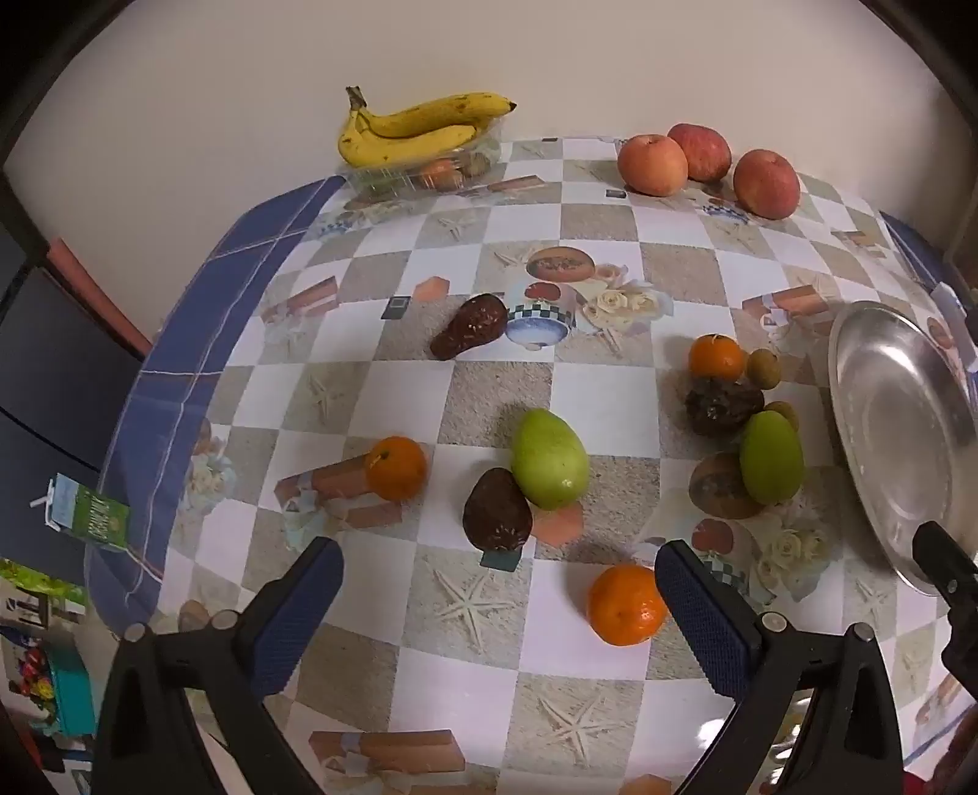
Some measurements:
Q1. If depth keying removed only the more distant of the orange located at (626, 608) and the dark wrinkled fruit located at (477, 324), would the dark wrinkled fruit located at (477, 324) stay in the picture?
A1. no

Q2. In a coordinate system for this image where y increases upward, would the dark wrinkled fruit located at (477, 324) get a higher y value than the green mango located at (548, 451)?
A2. yes

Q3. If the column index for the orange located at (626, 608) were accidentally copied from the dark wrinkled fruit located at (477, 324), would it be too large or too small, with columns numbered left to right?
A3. too small

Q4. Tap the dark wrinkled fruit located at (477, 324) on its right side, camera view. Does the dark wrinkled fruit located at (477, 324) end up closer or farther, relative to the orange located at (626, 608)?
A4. farther

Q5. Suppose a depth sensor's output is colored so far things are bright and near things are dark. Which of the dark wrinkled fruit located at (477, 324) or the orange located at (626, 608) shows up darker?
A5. the orange

